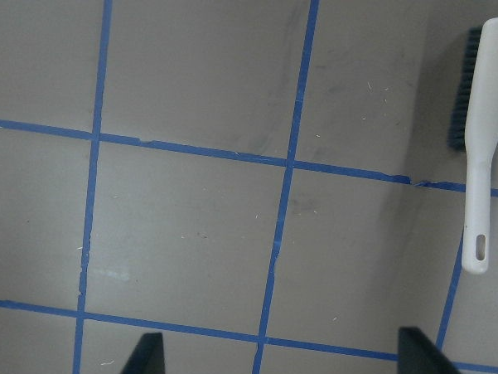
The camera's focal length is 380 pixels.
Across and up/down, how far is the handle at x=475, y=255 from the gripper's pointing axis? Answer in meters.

0.226 meters right, 0.026 meters down

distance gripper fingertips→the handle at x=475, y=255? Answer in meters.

approx 0.338 meters

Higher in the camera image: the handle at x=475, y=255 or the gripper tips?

the handle at x=475, y=255

